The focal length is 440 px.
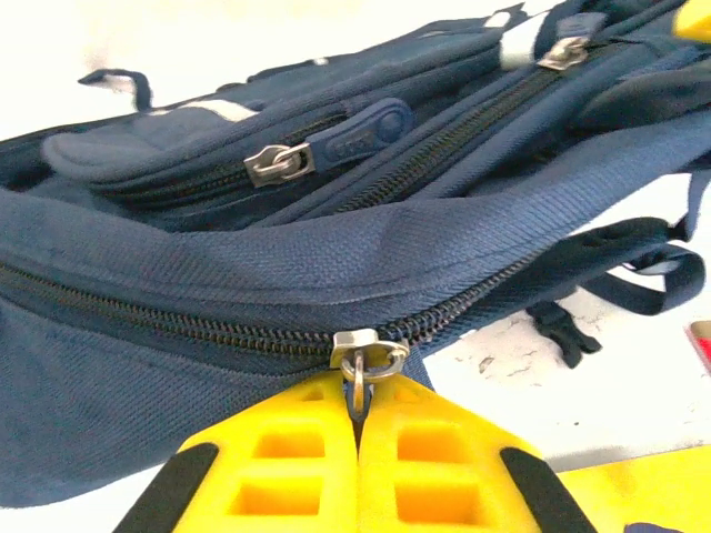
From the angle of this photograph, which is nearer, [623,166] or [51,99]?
[623,166]

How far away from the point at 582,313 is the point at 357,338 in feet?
0.899

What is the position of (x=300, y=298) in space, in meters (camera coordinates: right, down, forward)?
(-0.010, 0.006, 0.079)

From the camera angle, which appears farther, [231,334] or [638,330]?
[638,330]

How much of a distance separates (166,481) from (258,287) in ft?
0.116

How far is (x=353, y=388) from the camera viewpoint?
0.082 m

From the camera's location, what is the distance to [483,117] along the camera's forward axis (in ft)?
0.368

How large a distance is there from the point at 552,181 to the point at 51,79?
1.560 ft

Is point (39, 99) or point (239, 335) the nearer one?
point (239, 335)

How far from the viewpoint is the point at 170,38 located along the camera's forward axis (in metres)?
0.417

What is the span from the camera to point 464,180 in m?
0.103

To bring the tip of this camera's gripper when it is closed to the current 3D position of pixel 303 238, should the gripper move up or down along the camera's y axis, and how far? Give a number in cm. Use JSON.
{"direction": "up", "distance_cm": 3.5}

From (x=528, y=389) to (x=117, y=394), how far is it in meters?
0.229

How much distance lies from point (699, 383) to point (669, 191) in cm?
19.5

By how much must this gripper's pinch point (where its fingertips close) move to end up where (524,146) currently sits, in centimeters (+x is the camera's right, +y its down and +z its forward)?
(4.2, -5.9, 1.3)

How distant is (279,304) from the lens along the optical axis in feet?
0.263

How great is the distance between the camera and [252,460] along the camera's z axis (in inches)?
2.43

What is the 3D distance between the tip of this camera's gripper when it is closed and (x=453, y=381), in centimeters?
17.6

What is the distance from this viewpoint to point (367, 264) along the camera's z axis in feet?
0.261

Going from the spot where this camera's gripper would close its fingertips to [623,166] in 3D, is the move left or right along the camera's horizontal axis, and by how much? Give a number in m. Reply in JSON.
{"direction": "right", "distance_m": 0.052}

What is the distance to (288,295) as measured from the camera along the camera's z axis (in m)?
0.079

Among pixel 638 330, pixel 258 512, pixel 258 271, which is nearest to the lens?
pixel 258 512

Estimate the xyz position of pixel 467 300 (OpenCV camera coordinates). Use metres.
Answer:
(0.022, 0.007, 0.084)

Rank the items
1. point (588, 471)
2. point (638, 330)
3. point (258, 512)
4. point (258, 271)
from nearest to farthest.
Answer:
point (258, 512)
point (258, 271)
point (588, 471)
point (638, 330)

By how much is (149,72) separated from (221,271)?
0.430 m

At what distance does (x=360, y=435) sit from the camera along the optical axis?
0.228 ft

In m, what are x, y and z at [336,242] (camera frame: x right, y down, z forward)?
(-0.003, -0.004, 0.082)
